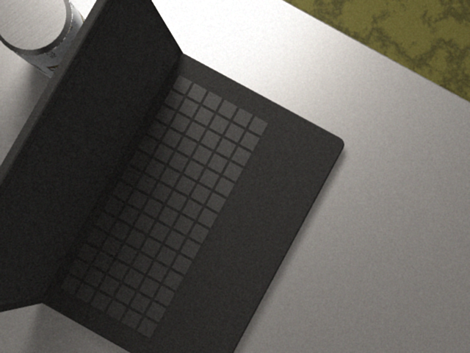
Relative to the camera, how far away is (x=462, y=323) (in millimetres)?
582

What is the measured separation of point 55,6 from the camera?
492 mm

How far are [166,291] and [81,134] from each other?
200 millimetres

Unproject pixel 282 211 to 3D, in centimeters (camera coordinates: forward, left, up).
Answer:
(57.8, -5.1, -3.8)

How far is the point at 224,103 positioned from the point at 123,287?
227 millimetres

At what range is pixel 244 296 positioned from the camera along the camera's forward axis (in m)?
0.572

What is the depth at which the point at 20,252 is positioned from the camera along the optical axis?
1.542 feet

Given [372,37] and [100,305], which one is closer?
[100,305]

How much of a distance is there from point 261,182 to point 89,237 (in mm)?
194

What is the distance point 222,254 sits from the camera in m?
0.575

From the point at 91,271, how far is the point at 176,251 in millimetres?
94

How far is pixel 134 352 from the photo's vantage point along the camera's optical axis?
0.568m

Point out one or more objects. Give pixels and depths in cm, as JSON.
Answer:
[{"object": "can", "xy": [40, 30], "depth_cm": 49.1}]

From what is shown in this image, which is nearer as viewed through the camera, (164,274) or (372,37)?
(164,274)

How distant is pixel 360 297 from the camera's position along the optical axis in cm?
58.4

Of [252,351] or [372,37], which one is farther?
[372,37]

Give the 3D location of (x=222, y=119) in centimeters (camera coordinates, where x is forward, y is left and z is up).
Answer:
(58.4, 1.3, 6.2)

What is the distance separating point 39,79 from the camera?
1.967 feet
